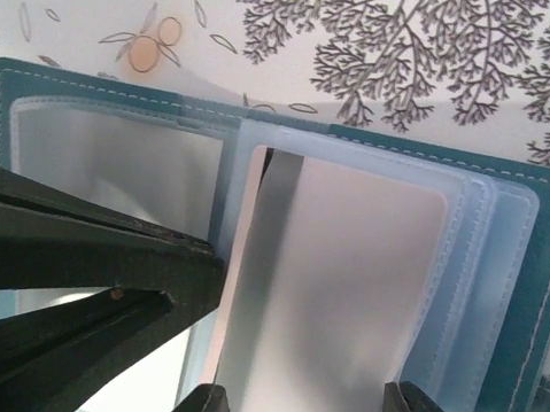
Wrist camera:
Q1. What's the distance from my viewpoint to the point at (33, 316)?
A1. Approximately 4.9 inches.

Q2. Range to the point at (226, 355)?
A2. Somewhere near 4.7 inches.

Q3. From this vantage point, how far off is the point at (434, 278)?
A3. It's 3.8 inches away.

